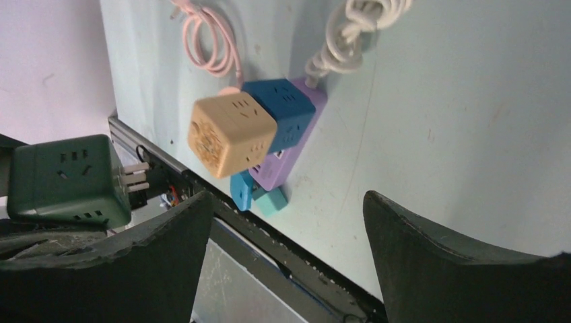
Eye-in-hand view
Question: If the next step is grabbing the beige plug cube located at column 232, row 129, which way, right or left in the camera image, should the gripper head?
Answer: Left

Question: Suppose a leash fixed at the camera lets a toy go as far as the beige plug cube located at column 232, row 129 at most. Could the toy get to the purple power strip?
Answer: No

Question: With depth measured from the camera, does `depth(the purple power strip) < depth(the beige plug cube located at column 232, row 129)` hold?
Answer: No

